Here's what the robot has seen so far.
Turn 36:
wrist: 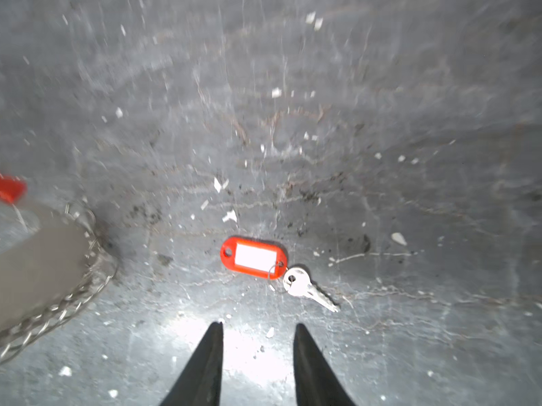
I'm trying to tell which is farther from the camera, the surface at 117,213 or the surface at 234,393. the surface at 117,213
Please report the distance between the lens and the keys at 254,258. 16.1 centimeters
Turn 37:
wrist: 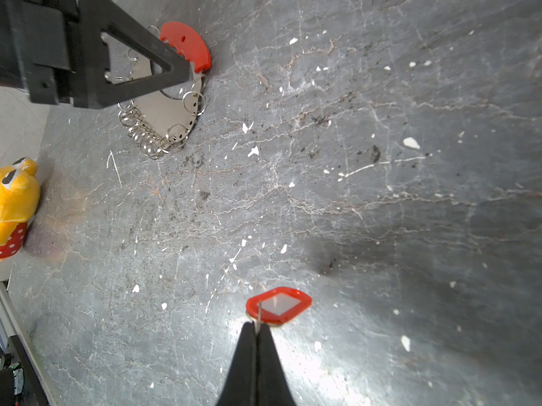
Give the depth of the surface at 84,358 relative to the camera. 28.3 centimeters
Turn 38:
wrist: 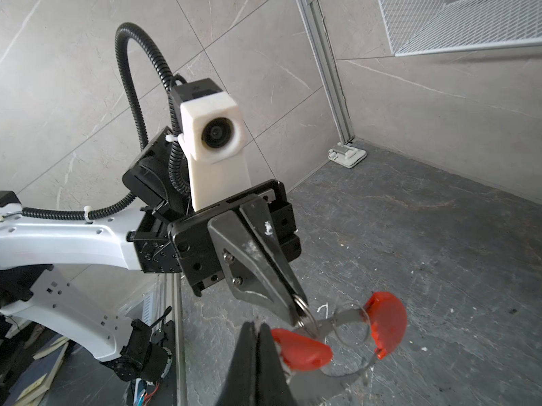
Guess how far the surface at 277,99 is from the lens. 68.2 centimeters
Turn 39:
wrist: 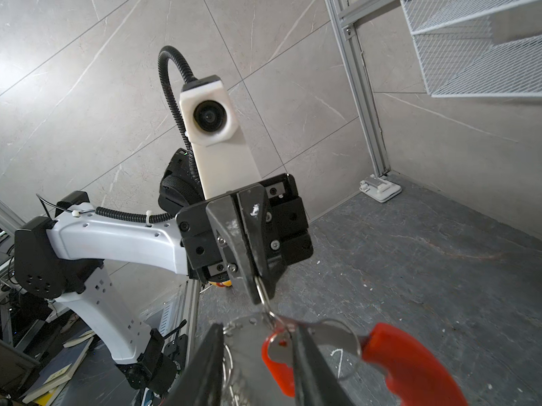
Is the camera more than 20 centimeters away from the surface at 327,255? yes
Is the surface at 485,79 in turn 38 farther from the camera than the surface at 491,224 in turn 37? yes
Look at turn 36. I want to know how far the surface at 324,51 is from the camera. 16.0 centimeters
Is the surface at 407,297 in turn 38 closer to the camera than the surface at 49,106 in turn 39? yes
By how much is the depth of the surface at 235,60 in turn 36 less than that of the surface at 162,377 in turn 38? 32.0 centimeters
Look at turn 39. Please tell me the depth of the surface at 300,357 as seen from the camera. 7.3 centimeters
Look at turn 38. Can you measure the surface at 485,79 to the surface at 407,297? 34.9 centimeters
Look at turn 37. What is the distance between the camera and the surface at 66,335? 31.5 centimeters
